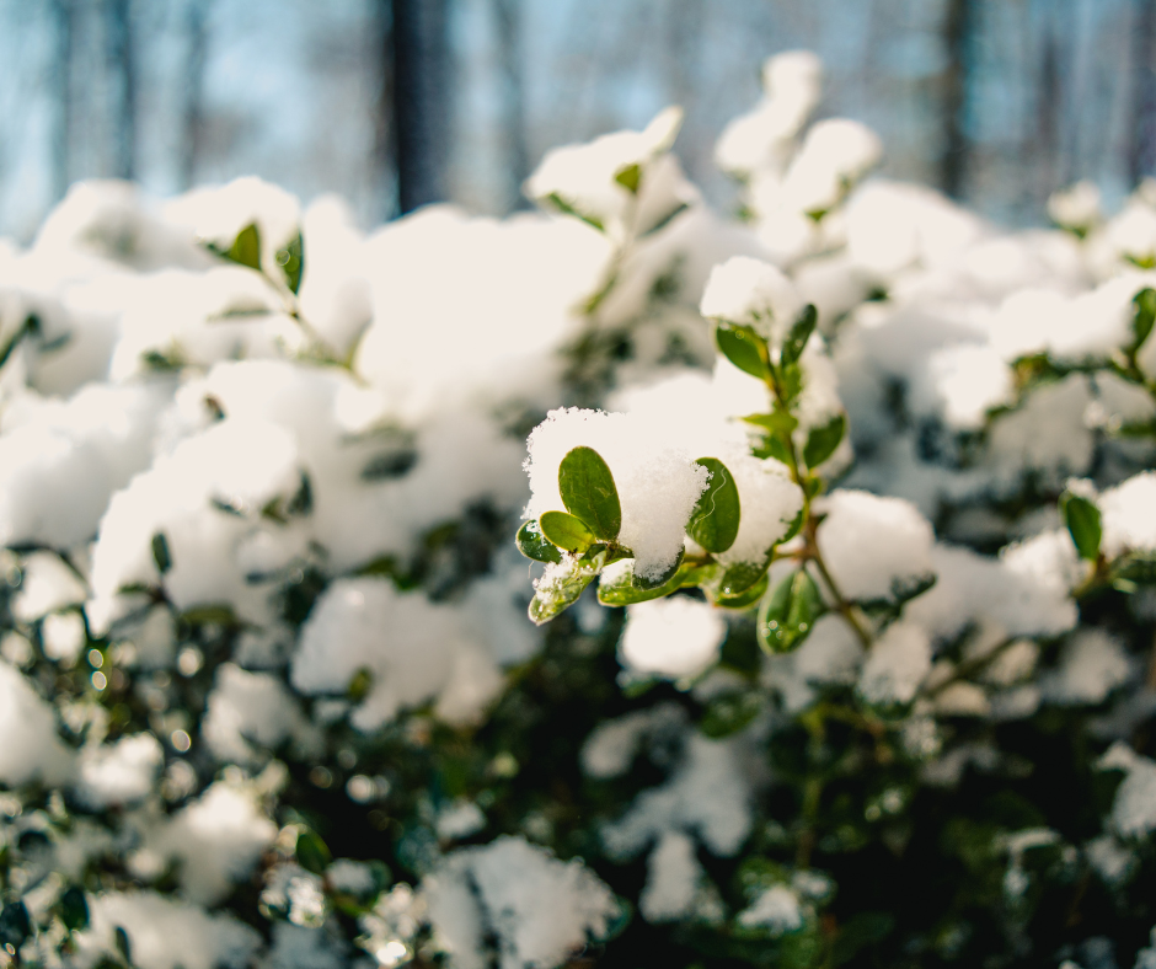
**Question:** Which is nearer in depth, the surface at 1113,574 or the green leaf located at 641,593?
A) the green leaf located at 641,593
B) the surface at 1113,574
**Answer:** A

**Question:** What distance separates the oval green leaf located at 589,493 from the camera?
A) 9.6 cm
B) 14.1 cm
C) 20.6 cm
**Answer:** C

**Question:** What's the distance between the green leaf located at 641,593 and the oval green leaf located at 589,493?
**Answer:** 2.3 cm

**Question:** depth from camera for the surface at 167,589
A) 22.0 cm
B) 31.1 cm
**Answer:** B

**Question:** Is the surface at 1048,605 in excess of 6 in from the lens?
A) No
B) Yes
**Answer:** B

